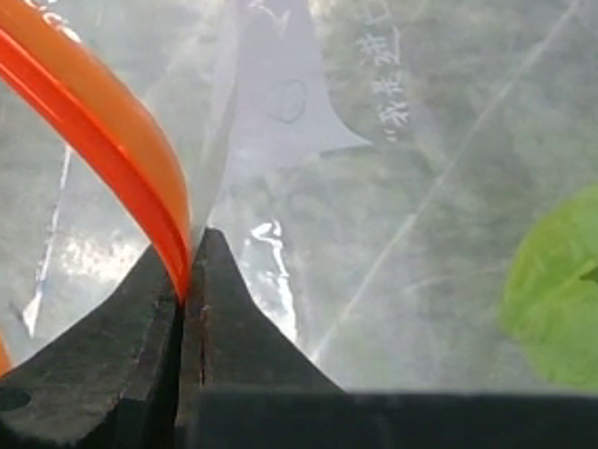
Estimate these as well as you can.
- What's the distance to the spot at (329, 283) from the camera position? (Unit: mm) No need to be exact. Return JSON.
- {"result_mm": 304}
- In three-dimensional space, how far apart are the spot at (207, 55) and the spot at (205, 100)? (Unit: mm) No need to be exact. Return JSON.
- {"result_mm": 17}
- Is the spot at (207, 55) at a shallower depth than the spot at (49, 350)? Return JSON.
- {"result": false}
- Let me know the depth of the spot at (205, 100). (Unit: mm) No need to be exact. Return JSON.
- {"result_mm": 306}
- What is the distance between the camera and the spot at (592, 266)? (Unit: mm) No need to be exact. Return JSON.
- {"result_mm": 283}
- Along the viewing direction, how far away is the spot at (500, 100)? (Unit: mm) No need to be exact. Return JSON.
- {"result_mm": 284}
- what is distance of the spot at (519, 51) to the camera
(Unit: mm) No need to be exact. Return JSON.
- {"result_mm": 281}
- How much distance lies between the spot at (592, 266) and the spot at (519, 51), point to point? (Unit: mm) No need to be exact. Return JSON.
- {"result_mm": 75}
